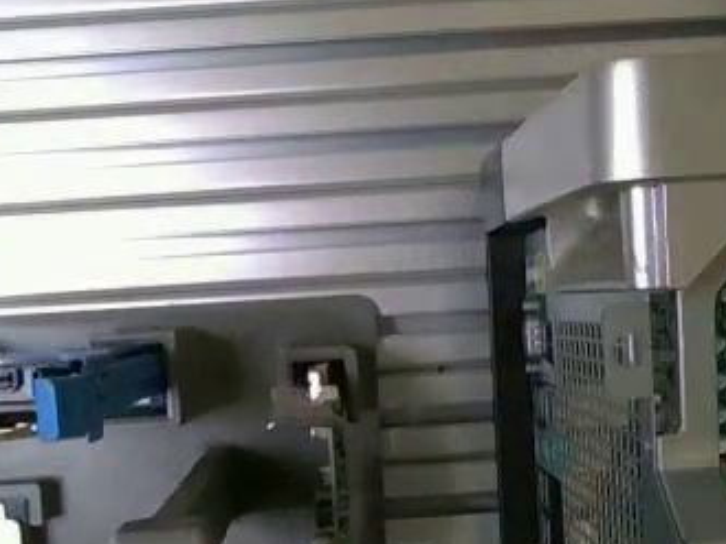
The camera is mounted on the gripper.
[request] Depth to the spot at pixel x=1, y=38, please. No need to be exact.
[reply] Roughly 0.37 metres from the viewpoint.
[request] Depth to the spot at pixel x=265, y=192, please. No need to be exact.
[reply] Roughly 0.38 metres from the viewpoint.
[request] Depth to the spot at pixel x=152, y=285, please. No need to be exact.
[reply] Roughly 0.37 metres from the viewpoint.
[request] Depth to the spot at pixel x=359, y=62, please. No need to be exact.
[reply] Roughly 0.38 metres from the viewpoint.
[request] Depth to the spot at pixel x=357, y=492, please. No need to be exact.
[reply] Roughly 0.36 metres from the viewpoint.
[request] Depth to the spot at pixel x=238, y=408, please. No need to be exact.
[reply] Roughly 0.36 metres from the viewpoint.
